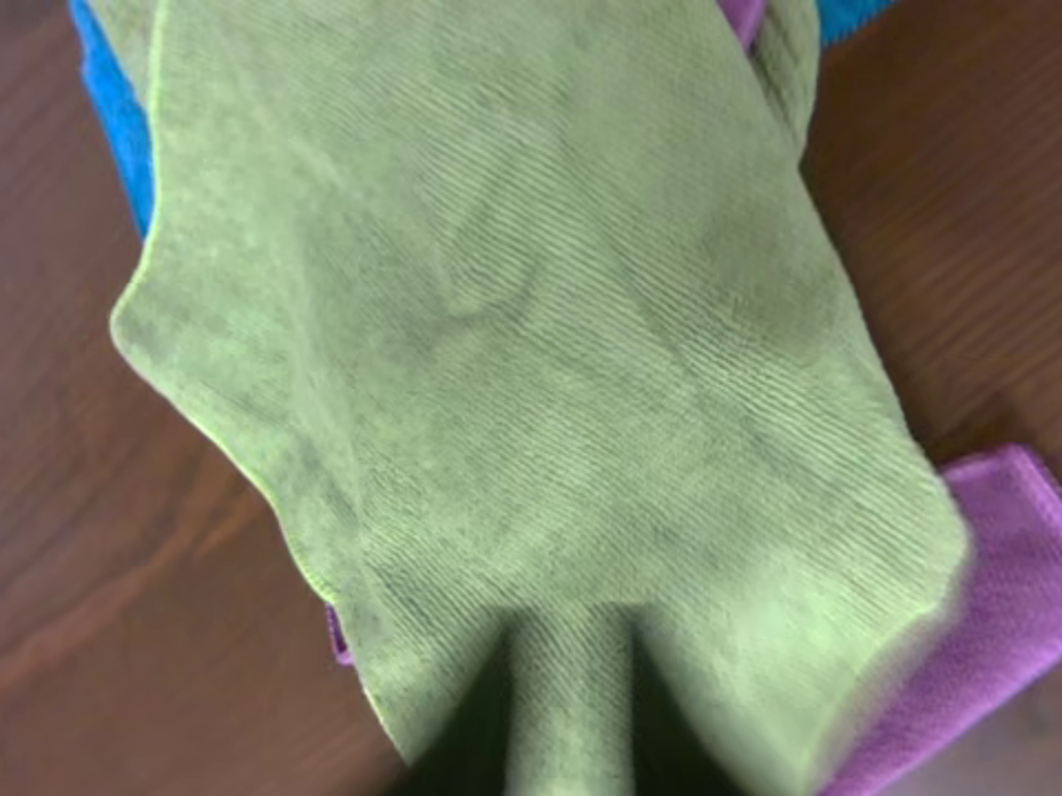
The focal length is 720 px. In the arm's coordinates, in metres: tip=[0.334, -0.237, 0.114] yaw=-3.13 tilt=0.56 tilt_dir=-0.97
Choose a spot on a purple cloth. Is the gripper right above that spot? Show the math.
Purple cloth: at (1045, 587)
Spot straight below the gripper: (692, 539)
Offset right in the picture ≈ 0.084 m
Offset up in the picture ≈ -0.008 m
Picture right, in the arm's axes = (cos(yaw), sin(yaw)) = (cos(-3.13), sin(-3.13)) = (-1.000, -0.012)
Picture up, in the arm's axes = (-sin(yaw), cos(yaw)) = (0.012, -1.000)
Move = offset right × picture right + offset up × picture up = 0.084 × (-1.000, -0.012) + (-0.008) × (0.012, -1.000) = (-0.084, 0.007) m
Goal = tip + move = (0.334, -0.237) + (-0.084, 0.007) = (0.250, -0.230) m
Length of the move = √((-0.084)² + 0.007²) = 0.084 m
Lined up (within 0.02 m)? 0.084 ≥ 0.02, so no
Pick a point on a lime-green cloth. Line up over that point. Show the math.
Lime-green cloth: at (509, 144)
Spot straight below the gripper: (692, 539)
Offset right in the picture ≈ -0.044 m
Offset up in the picture ≈ 0.103 m
Picture right, in the arm's axes = (cos(yaw), sin(yaw)) = (cos(-3.13), sin(-3.13)) = (-1.000, -0.012)
Picture up, in the arm's axes = (-sin(yaw), cos(yaw)) = (0.012, -1.000)
Move = offset right × picture right + offset up × picture up = -0.044 × (-1.000, -0.012) + 0.103 × (0.012, -1.000) = (0.045, -0.102) m
Goal = tip + move = (0.334, -0.237) + (0.045, -0.102) = (0.379, -0.339) m
Length of the move = √(0.045² + (-0.102)²) = 0.111 m
Lined up to begin with (within 0.02 m)? 0.111 ≥ 0.02, so no
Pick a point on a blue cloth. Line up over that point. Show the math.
Blue cloth: at (116, 87)
Spot straight below the gripper: (692, 539)
Offset right in the picture ≈ -0.234 m
Offset up in the picture ≈ 0.164 m
Picture right, in the arm's axes = (cos(yaw), sin(yaw)) = (cos(-3.13), sin(-3.13)) = (-1.000, -0.012)
Picture up, in the arm's axes = (-sin(yaw), cos(yaw)) = (0.012, -1.000)
Move = offset right × picture right + offset up × picture up = -0.234 × (-1.000, -0.012) + 0.164 × (0.012, -1.000) = (0.236, -0.161) m
Goal = tip + move = (0.334, -0.237) + (0.236, -0.161) = (0.570, -0.398) m
Length of the move = √(0.236² + (-0.161)²) = 0.286 m
Lined up to begin with (within 0.02 m)? 0.286 ≥ 0.02, so no
